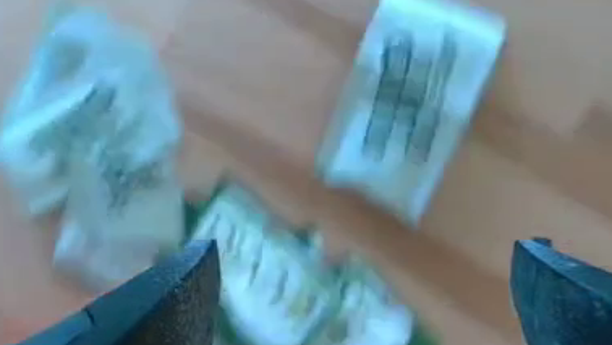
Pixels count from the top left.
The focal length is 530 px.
[request] Next, the distance between the loose slips at [412, 96] and the surface at [446, 117]. (in mm)
[reply] around 11 mm
[request] Next, the distance between the surface at [42, 110] and the surface at [595, 0]. (in mm)
[reply] around 170 mm
[request] Next, the distance between the surface at [146, 255] and the surface at [93, 15]. (in mm)
[reply] around 79 mm
[request] Next, the distance between the surface at [410, 4] and the surface at [580, 326]. (in mm)
[reply] around 97 mm
[request] What's the distance to the loose slips at [412, 96] from the camera position, in mm?
[reply] around 146 mm
